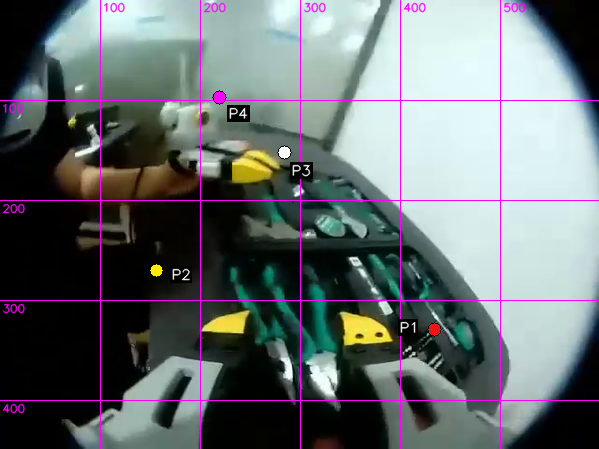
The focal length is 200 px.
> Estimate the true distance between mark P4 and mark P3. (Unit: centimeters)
Around 45.2 cm.
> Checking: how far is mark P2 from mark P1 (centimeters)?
Around 37.8 cm.
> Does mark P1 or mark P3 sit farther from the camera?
Mark P3.
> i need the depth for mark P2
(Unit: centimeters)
Around 19.0 cm.
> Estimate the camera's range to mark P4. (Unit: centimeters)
Around 72.5 cm.
